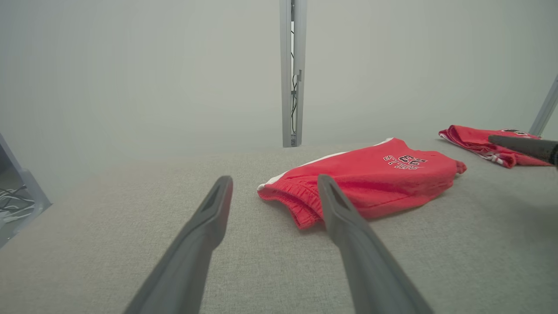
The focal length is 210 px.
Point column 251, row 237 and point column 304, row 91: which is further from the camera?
Point column 304, row 91 lies farther out.
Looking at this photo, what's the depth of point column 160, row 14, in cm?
56 cm from the camera.
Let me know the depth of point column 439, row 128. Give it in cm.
I'd estimate 80 cm.
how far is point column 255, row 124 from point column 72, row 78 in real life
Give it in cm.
Around 55 cm.
